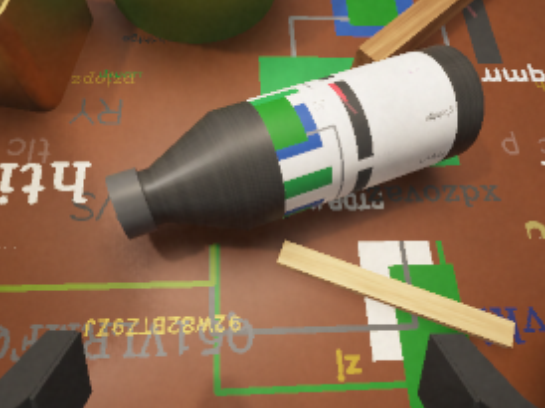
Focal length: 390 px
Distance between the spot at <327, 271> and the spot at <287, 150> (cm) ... 6.7 cm
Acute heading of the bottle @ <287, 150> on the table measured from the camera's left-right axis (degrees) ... 23 deg
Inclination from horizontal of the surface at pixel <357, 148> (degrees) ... 43 deg
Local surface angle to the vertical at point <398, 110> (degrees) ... 67 deg
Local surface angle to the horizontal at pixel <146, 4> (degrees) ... 80 deg
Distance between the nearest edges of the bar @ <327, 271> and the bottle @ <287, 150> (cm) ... 1.2 cm
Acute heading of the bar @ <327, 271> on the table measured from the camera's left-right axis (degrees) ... 19 deg
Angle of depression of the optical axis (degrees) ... 64 deg
